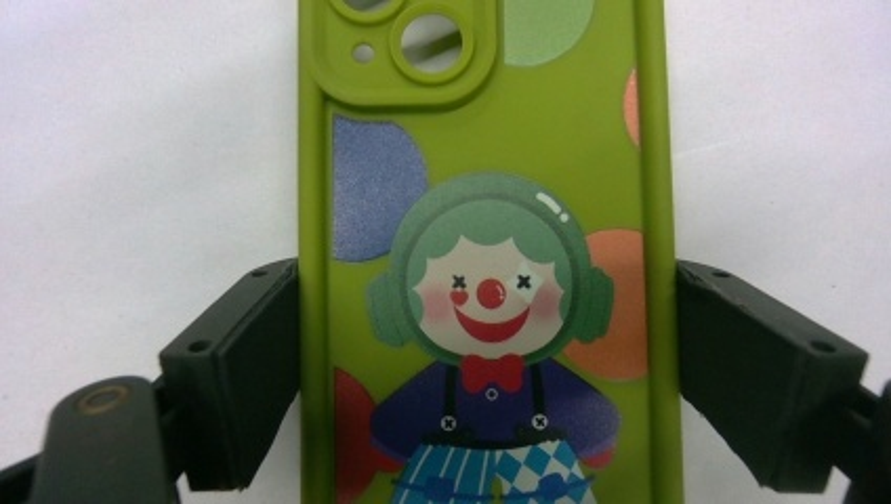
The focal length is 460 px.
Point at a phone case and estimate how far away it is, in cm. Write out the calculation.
Pixel: (490, 370)
Edge pixels: (301, 252), (673, 252)
Apparent span = 673 - 301 = 372 px
True span ~ 6.8 cm
Depth = focal length * true span / apparent span = 460 * 6.8 / 372 = 8.4 cm
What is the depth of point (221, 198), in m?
0.11
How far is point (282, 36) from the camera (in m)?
0.11
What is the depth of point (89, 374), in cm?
10.3
